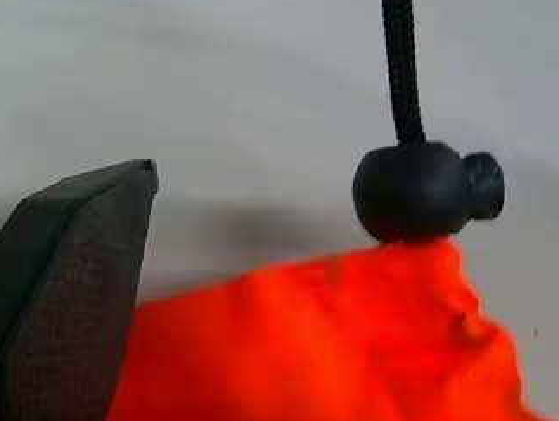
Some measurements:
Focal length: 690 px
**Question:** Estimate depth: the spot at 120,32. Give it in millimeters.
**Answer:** Around 165 millimeters.

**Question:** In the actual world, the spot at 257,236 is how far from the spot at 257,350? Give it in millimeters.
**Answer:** Around 25 millimeters.

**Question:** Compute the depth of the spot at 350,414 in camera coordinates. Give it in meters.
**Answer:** Around 0.119 meters.

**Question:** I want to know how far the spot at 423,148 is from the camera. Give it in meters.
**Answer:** Around 0.104 meters.

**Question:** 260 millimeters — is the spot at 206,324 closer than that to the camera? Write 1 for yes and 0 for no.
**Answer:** 1

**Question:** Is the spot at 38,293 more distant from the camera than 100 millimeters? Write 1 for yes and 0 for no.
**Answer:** 0

